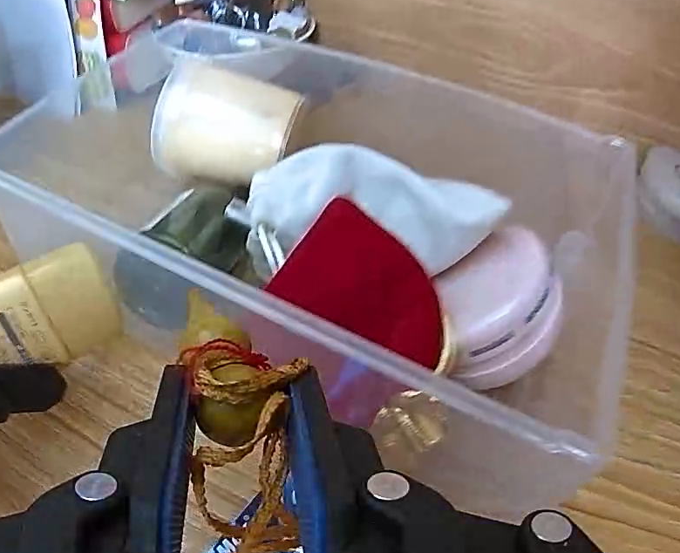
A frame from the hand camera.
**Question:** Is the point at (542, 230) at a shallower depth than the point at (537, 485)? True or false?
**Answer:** false

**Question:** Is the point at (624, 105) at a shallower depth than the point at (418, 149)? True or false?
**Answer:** false

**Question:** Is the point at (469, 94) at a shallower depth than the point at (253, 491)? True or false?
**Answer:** false

